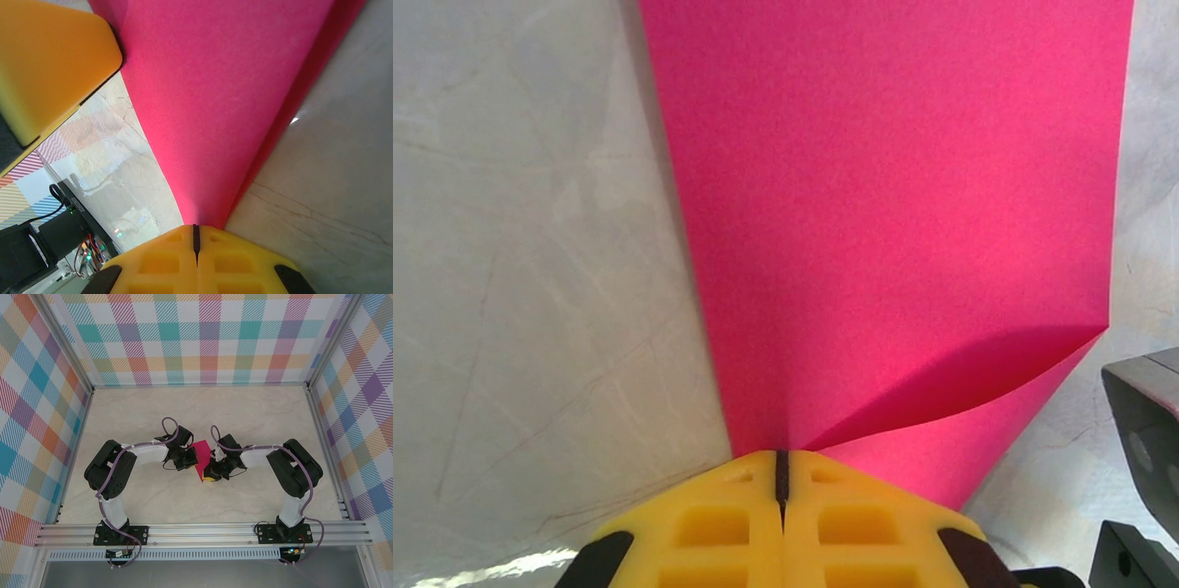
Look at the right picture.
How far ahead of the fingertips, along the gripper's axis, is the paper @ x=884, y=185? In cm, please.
1.3 cm

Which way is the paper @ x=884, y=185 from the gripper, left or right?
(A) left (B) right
(B) right

